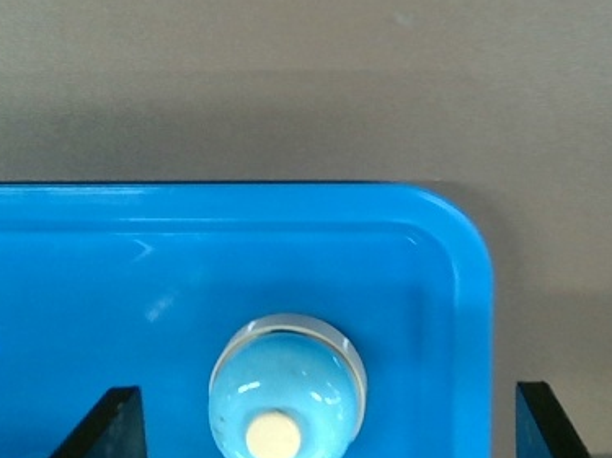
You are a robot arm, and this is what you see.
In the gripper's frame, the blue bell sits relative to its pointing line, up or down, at 3.2 centimeters down.
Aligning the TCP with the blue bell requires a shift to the left.
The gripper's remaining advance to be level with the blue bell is 6.1 centimeters.
